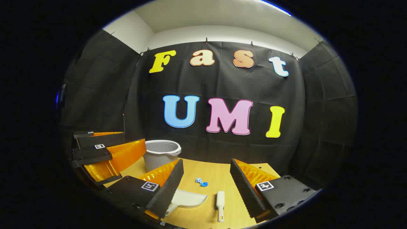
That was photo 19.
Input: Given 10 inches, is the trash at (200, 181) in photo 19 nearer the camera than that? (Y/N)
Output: N
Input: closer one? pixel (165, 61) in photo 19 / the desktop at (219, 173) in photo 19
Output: desktop at (219, 173) in photo 19
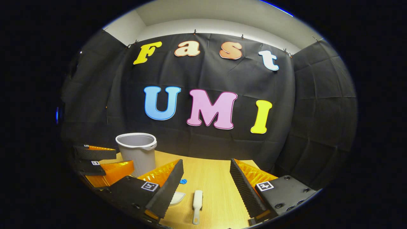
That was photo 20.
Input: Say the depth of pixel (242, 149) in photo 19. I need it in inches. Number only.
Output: 28.6
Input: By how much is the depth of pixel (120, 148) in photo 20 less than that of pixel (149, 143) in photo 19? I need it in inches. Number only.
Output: 7.1
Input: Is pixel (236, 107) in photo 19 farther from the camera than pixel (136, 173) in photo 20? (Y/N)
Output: Y
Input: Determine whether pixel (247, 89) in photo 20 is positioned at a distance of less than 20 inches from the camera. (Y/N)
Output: N
